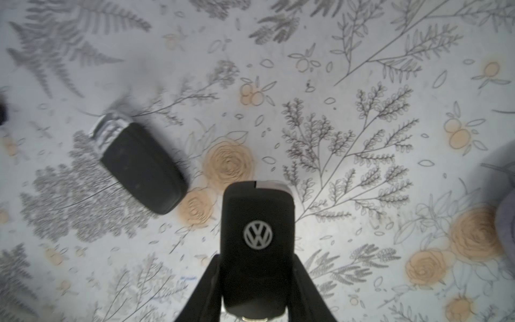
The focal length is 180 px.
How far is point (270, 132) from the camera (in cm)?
13.1
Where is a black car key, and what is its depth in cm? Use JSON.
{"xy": [136, 160], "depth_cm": 12.8}
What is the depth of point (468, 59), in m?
0.114
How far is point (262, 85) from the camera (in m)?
0.128
